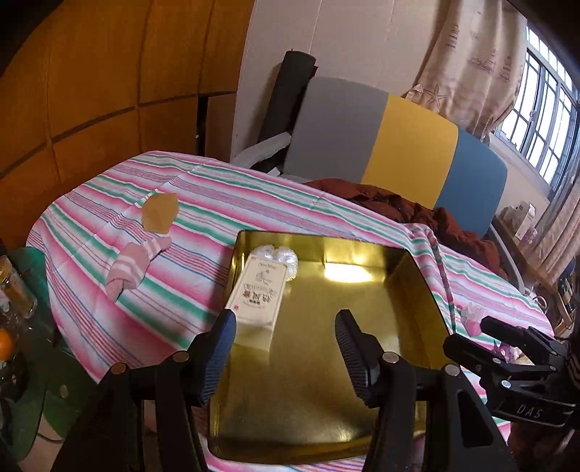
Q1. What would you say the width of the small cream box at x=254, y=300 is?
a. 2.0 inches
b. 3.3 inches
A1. a

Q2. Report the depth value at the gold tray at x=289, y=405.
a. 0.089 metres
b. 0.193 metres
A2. b

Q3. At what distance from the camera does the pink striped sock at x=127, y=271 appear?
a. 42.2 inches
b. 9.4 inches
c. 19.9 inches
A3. b

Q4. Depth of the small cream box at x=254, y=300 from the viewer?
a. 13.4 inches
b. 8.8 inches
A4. b

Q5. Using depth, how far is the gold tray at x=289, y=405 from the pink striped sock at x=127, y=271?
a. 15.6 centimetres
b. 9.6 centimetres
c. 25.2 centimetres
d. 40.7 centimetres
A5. c

